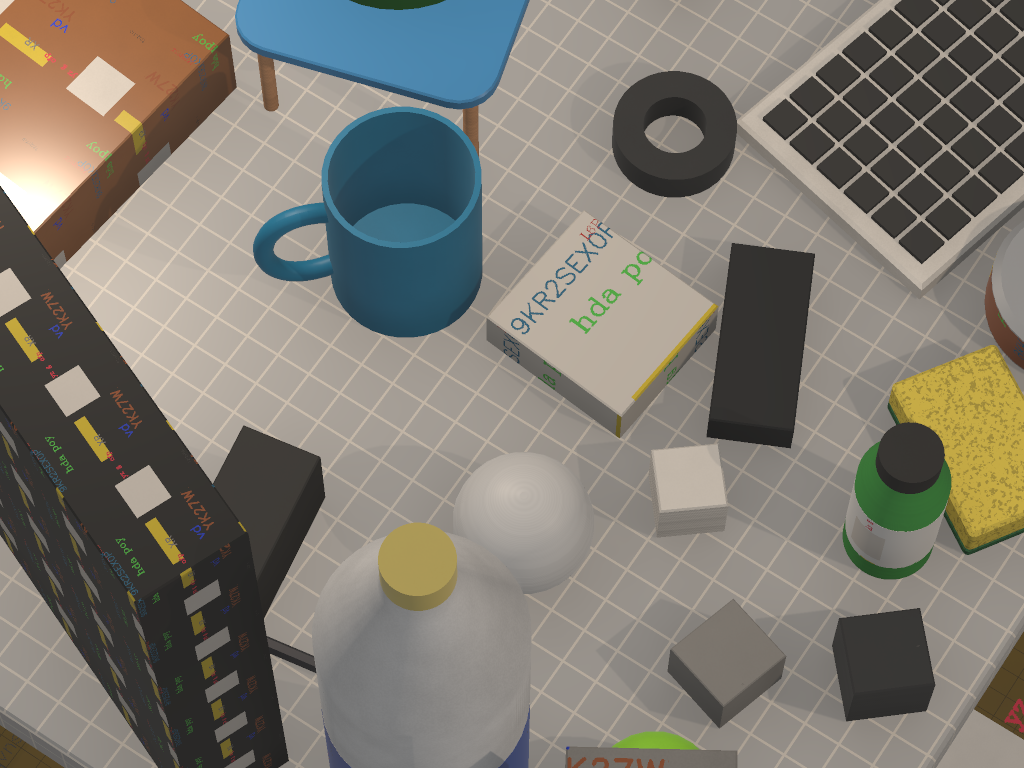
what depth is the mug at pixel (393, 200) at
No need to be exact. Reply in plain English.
The estimated depth of the mug at pixel (393, 200) from the camera is 169 cm.
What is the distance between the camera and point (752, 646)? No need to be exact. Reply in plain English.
Point (752, 646) sits 157 cm from the camera.
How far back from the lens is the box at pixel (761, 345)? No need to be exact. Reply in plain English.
The box at pixel (761, 345) sits 164 cm from the camera.
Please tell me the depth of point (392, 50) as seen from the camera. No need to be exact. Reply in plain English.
The estimated depth of point (392, 50) from the camera is 164 cm.
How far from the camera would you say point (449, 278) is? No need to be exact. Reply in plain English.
From the viewpoint of this photo, point (449, 278) is 162 cm away.
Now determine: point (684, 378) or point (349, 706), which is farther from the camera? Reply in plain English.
Between point (684, 378) and point (349, 706), the object deeper in the scene is point (684, 378).
